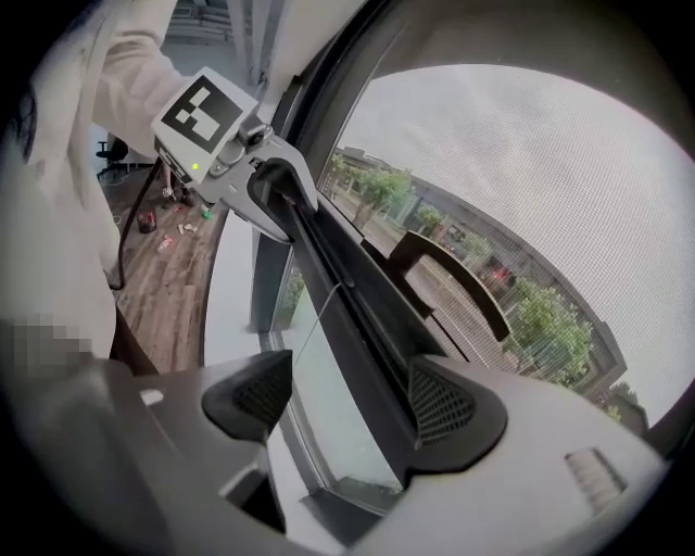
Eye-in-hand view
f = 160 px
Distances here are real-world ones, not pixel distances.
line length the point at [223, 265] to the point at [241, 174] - 141.5 cm
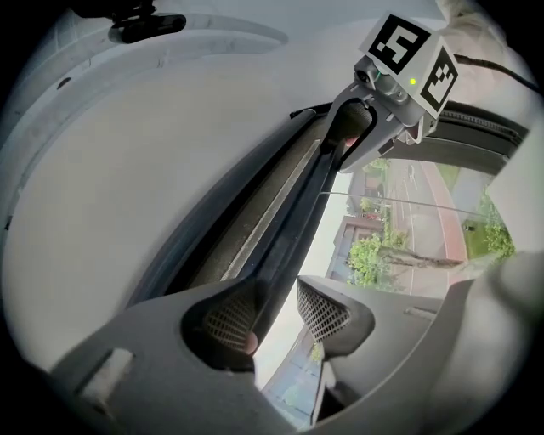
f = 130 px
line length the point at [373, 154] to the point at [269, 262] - 15.7 cm
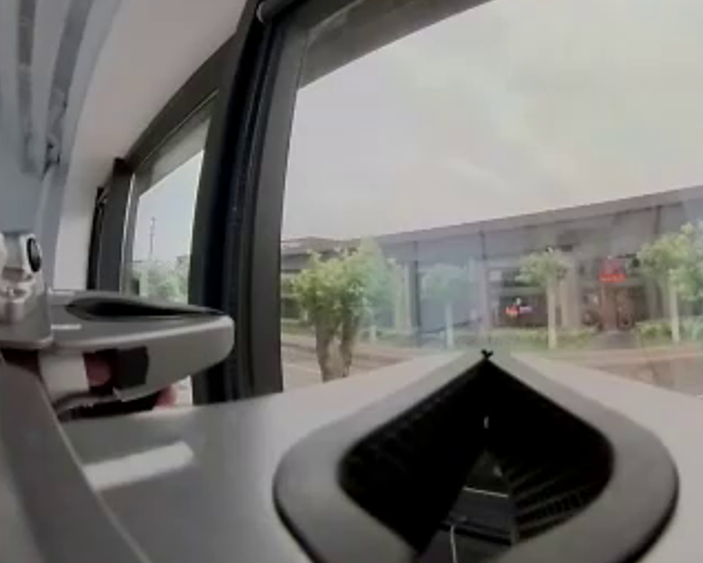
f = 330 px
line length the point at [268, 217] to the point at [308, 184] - 9.0 cm
